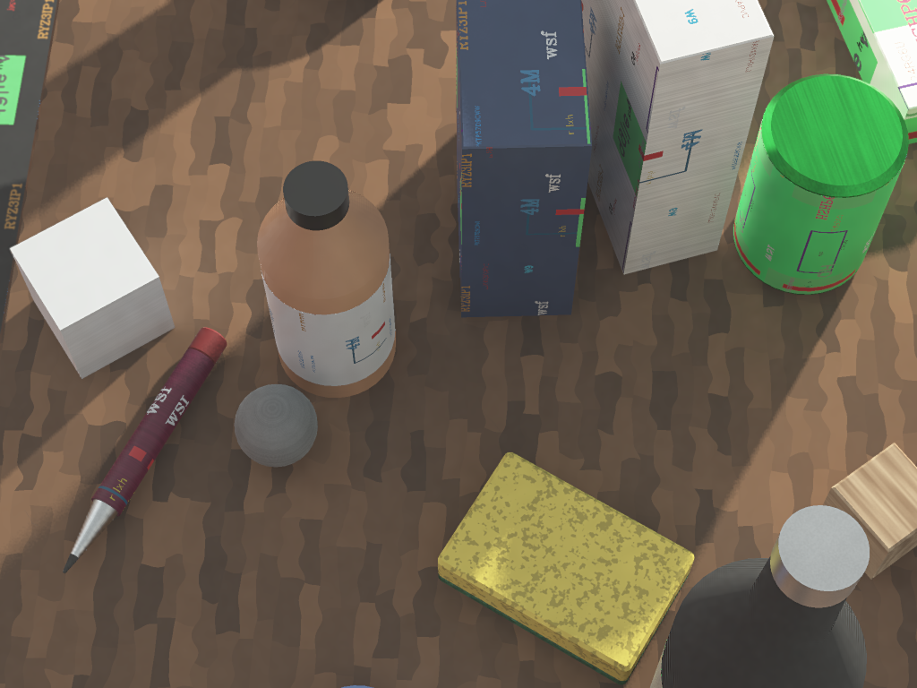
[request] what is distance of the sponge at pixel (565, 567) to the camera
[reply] ~86.0 cm
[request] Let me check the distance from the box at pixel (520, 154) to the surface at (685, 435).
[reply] ~19.9 cm
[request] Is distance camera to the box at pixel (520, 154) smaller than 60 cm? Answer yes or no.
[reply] No
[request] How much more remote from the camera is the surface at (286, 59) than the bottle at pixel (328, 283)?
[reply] ~20.3 cm
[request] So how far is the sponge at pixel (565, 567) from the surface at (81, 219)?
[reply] ~31.1 cm
